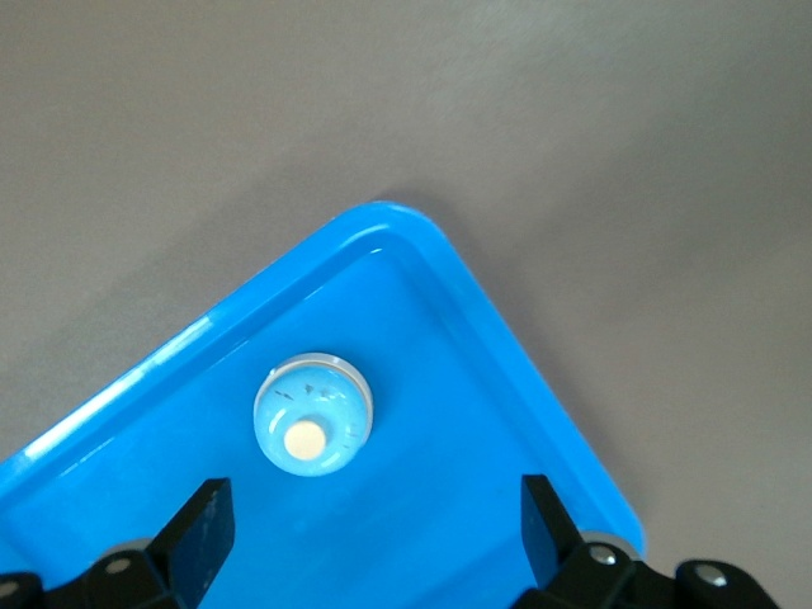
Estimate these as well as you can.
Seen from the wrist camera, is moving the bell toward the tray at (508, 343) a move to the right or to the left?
Right.
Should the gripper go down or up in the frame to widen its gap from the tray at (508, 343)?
Down.
